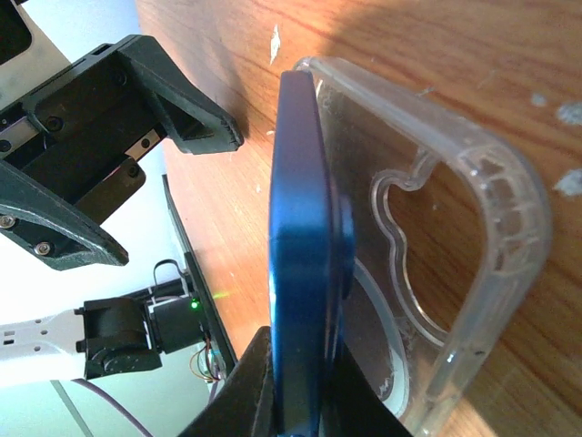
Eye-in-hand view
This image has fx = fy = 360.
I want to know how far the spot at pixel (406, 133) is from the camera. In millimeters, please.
The camera is 74 mm from the spot at pixel (406, 133).
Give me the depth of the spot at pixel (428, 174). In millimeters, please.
About 73 mm.
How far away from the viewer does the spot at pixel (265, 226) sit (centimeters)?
Close to 17.8 cm.
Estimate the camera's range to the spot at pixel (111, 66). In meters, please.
Looks like 0.181 m.
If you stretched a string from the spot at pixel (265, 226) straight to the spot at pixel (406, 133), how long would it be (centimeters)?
approx 11.3 cm
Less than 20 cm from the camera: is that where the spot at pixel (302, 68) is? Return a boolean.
true
